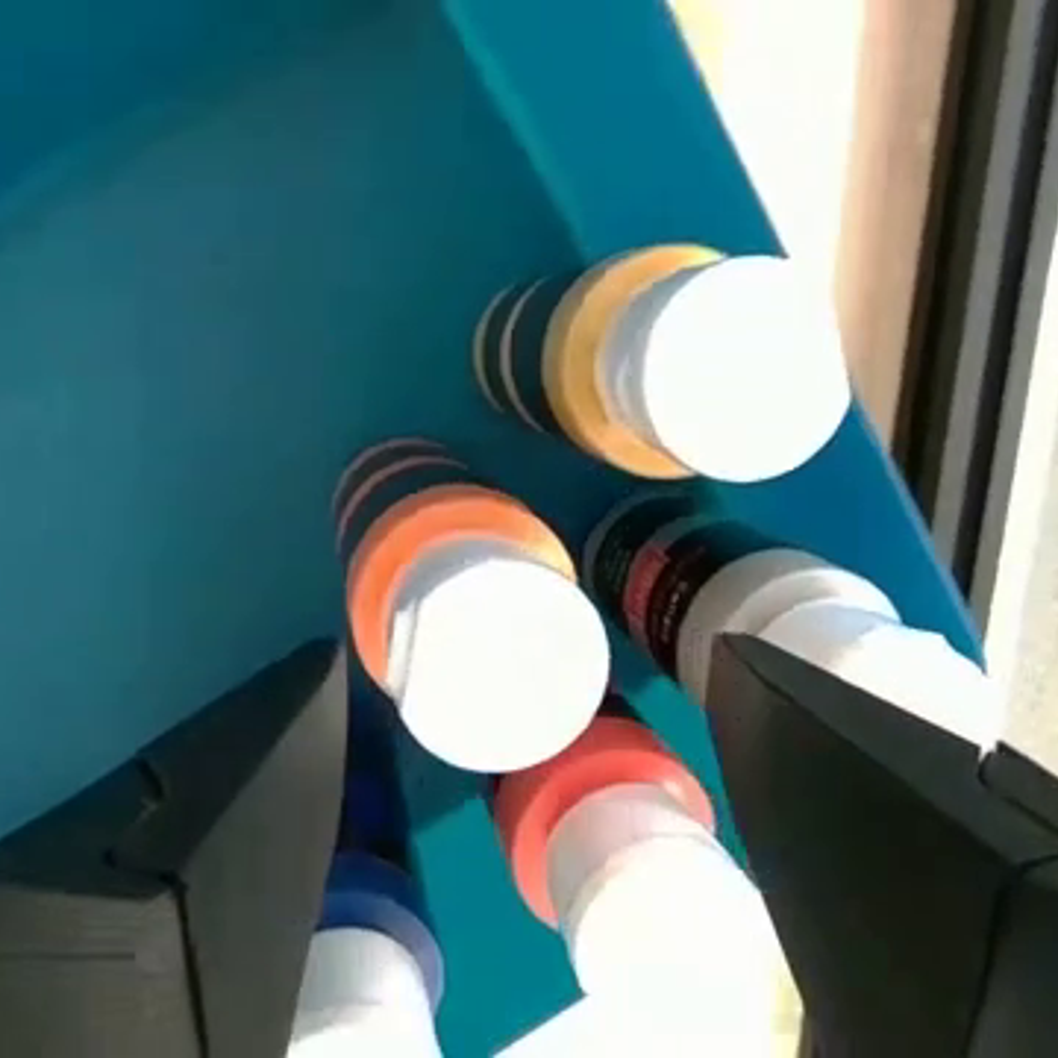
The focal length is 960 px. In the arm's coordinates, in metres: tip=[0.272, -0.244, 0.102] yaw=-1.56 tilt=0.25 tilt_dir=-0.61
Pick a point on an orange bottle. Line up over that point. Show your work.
Orange bottle: at (459, 612)
Going straight down, the gripper lands at: (534, 665)
Error right in the image ~ -0.010 m
Error up in the image ~ 0.007 m
Image right, in the arm's axes = (cos(yaw), sin(yaw)) = (cos(-1.56), sin(-1.56)) = (0.011, -1.000)
Image up, in the arm's axes = (-sin(yaw), cos(yaw)) = (1.000, 0.011)
Move = error right * image right + error up * image up = -0.010 * (0.011, -1.000) + 0.007 * (1.000, 0.011) = (0.007, 0.010) m
New position = tip + move = (0.272, -0.244) + (0.007, 0.010) = (0.279, -0.234) m
Length of the move = sqrt(0.007**2 + 0.010**2) = 0.012 m
Lined up to begin with (within 0.02 m)? 0.012 < 0.02, so yes
